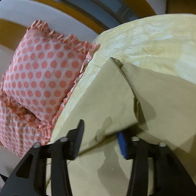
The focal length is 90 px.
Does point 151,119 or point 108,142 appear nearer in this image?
point 151,119

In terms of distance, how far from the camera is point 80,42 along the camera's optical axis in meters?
0.333

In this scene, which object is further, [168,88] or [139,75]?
[139,75]

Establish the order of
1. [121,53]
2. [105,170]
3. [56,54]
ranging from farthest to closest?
1. [56,54]
2. [121,53]
3. [105,170]

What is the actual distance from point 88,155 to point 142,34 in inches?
9.68

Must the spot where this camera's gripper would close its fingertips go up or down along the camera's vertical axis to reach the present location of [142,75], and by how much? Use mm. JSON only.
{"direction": "up", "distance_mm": 68}

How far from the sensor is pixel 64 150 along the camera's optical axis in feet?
0.219

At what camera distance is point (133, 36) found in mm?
161

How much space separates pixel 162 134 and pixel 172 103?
32 millimetres

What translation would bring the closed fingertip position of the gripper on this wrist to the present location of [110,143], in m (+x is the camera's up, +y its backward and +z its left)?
(-0.021, 0.019, -0.014)

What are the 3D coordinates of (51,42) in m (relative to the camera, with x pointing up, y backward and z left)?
(0.205, -0.264, 0.170)

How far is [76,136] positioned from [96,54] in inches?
10.45

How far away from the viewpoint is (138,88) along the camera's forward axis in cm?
11.2

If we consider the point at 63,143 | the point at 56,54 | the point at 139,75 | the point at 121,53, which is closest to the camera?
the point at 63,143

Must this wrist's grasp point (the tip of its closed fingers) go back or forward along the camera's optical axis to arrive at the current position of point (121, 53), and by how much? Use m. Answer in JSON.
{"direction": "forward", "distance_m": 0.044}

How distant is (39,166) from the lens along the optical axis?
45mm

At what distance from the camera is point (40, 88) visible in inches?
11.50

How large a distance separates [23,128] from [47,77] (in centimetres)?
33.5

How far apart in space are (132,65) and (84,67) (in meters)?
0.209

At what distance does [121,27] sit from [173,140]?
319mm

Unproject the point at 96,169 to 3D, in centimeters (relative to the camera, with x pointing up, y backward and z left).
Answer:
(-10.3, -10.5, 0.2)

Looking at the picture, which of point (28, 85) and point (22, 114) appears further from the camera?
point (22, 114)

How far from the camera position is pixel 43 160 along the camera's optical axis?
5.5cm

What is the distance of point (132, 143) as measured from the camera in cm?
7.2

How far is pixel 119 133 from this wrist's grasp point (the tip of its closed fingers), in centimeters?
4.3

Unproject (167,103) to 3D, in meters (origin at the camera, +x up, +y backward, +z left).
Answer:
(-0.005, -0.075, -0.070)

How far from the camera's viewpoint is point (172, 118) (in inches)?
2.55
